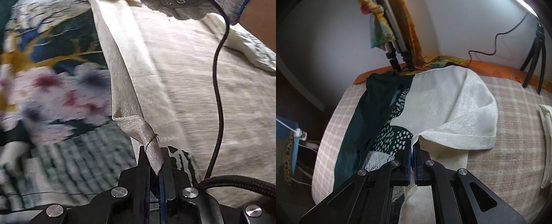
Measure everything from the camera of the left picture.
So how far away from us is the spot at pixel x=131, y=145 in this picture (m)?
About 0.166m.
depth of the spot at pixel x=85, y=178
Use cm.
It's about 13.3cm away.
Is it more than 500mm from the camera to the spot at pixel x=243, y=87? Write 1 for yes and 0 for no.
0
